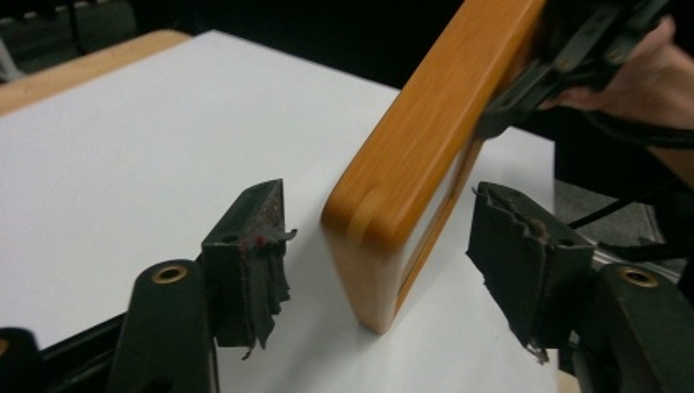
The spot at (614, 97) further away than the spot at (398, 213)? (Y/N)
Y.
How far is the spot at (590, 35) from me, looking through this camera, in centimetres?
16.8 cm.
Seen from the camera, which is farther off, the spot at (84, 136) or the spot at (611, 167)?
The spot at (611, 167).
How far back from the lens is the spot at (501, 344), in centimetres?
23.6 cm.
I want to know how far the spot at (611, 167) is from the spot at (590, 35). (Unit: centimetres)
117.6 cm.
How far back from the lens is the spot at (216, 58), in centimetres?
47.2 cm.
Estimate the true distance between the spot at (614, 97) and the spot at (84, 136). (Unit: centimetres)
44.6 cm.
